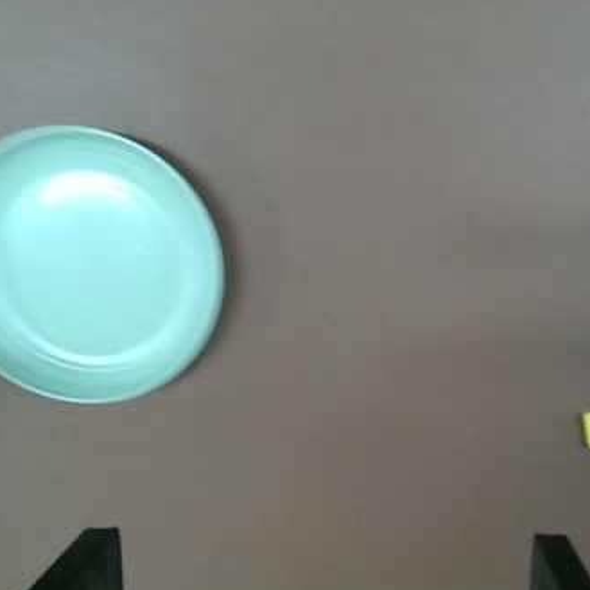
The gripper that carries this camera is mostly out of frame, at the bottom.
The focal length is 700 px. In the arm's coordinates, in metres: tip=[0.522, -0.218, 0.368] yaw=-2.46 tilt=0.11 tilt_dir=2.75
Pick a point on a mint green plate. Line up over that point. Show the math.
Mint green plate: pixel (76, 251)
Spot straight below the gripper: (331, 296)
Error right in the image ≈ -0.187 m
Error up in the image ≈ 0.040 m
Image right, in the arm's axes = (cos(yaw), sin(yaw)) = (cos(-2.46), sin(-2.46)) = (-0.777, -0.630)
Image up, in the arm's axes = (-sin(yaw), cos(yaw)) = (0.630, -0.777)
Move = error right * image right + error up * image up = -0.187 * (-0.777, -0.630) + 0.040 * (0.630, -0.777) = (0.170, 0.087) m
Target = tip + move = (0.522, -0.218) + (0.170, 0.087) = (0.692, -0.131) m
Distance to move = sqrt(0.170^2 + 0.087^2) = 0.191 m
Lined up to begin with (within 0.02 m)? 0.191 >= 0.02, so no
